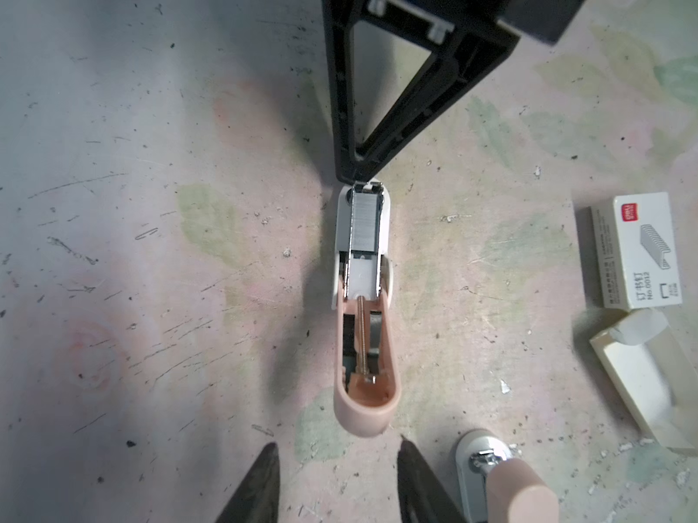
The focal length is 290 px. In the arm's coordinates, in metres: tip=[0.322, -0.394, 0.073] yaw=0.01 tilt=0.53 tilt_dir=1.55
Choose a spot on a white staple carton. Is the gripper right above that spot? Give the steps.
White staple carton: at (631, 220)
Spot straight below the gripper: (332, 394)
Error right in the image ≈ 0.156 m
Error up in the image ≈ 0.083 m
Image right, in the arm's axes = (cos(yaw), sin(yaw)) = (cos(0.01), sin(0.01)) = (1.000, 0.010)
Image up, in the arm's axes = (-sin(yaw), cos(yaw)) = (-0.010, 1.000)
Move = error right · image right + error up · image up = 0.156 · (1.000, 0.010) + 0.083 · (-0.010, 1.000) = (0.155, 0.085) m
Target = tip + move = (0.322, -0.394) + (0.155, 0.085) = (0.477, -0.309) m
Distance to move = √(0.155² + 0.085²) = 0.177 m
Lined up (within 0.02 m)? 0.177 ≥ 0.02, so no
